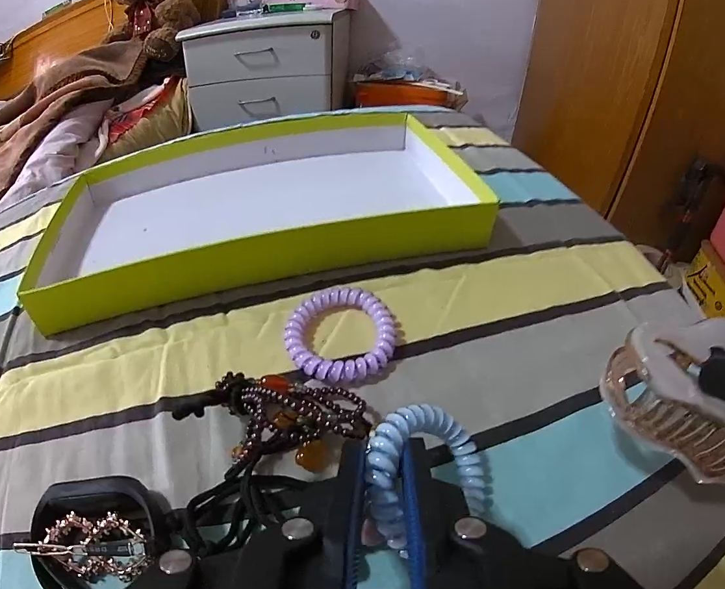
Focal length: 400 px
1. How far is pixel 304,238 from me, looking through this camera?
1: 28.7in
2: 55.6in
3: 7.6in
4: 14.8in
3: 7.6in
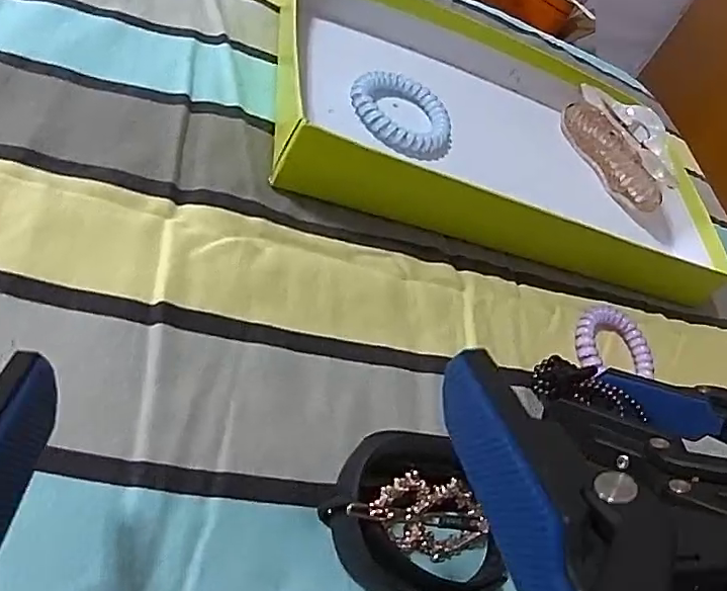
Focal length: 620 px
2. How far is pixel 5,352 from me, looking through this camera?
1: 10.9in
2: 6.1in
2: 6.1in
